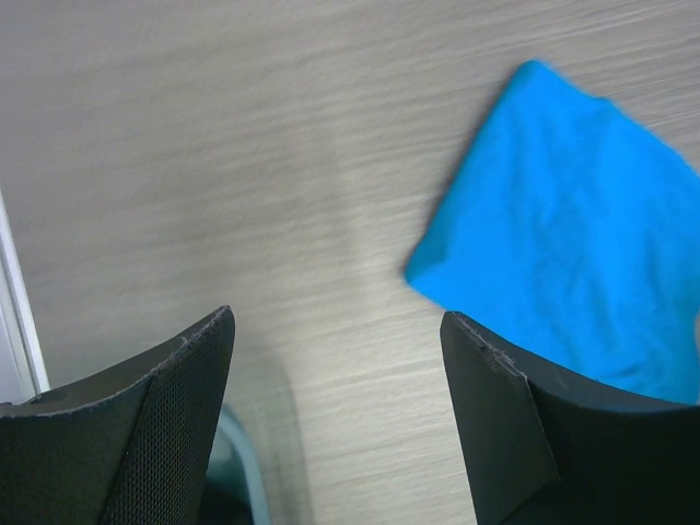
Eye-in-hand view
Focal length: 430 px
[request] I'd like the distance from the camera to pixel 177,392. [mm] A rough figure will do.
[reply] about 97mm
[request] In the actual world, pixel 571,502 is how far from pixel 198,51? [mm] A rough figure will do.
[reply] about 412mm
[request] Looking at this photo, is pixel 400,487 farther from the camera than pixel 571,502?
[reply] yes
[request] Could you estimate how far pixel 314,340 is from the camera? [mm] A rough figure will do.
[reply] about 386mm
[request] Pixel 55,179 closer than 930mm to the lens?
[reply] yes
